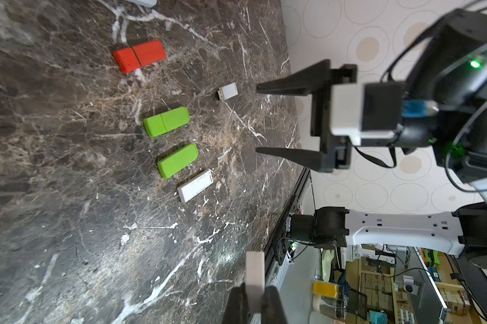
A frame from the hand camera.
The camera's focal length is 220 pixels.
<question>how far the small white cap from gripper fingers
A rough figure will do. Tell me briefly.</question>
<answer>The small white cap sits 14 mm from the gripper's fingertips.</answer>
